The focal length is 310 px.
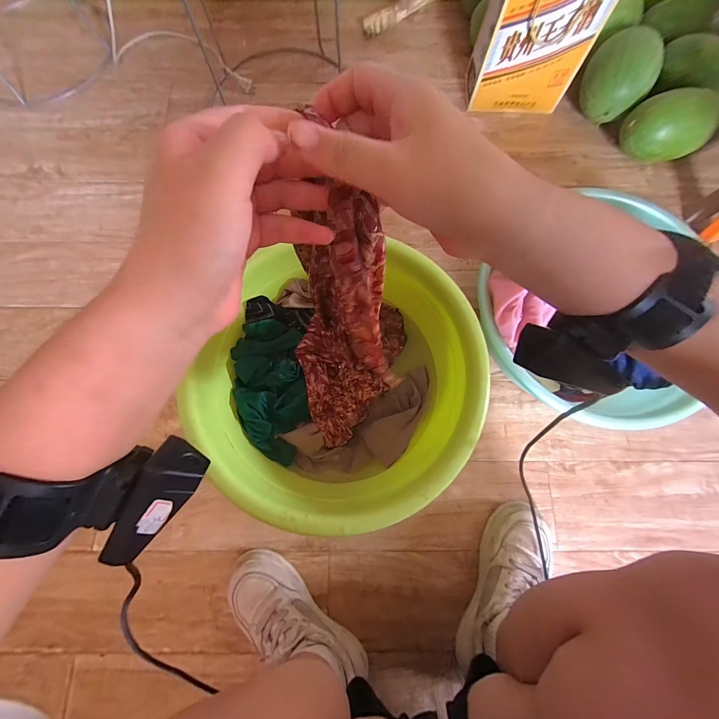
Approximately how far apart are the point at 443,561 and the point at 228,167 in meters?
0.63

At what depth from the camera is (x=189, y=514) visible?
0.56 m

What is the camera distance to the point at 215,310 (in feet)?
0.51

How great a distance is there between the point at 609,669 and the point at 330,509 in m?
0.30

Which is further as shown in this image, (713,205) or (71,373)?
(713,205)

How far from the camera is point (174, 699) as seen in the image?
19.90 inches

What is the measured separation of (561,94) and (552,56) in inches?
3.95

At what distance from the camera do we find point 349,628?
522mm

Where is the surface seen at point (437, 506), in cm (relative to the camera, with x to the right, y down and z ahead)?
(14.0, 26.5, 56.7)

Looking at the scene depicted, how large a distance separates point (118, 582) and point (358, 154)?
0.75 metres

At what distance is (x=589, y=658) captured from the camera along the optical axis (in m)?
0.20

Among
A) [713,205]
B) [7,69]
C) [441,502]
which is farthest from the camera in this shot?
[7,69]

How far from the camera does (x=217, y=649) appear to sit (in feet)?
1.68

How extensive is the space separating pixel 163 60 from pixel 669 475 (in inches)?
56.91

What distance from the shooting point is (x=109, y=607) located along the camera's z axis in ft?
1.75

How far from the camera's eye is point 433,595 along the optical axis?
533 mm

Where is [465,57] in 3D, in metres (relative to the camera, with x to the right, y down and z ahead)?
(0.267, -0.766, 0.796)

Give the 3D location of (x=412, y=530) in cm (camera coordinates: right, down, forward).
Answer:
(9.3, 30.3, 55.7)

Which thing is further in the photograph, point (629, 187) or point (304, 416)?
point (629, 187)

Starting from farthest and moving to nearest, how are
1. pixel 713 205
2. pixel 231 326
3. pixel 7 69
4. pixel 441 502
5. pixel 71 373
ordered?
pixel 7 69 → pixel 713 205 → pixel 441 502 → pixel 231 326 → pixel 71 373

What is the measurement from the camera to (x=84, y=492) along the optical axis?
0.500 feet

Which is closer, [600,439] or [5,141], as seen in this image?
[600,439]

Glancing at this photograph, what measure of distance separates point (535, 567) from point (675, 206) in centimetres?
83.8
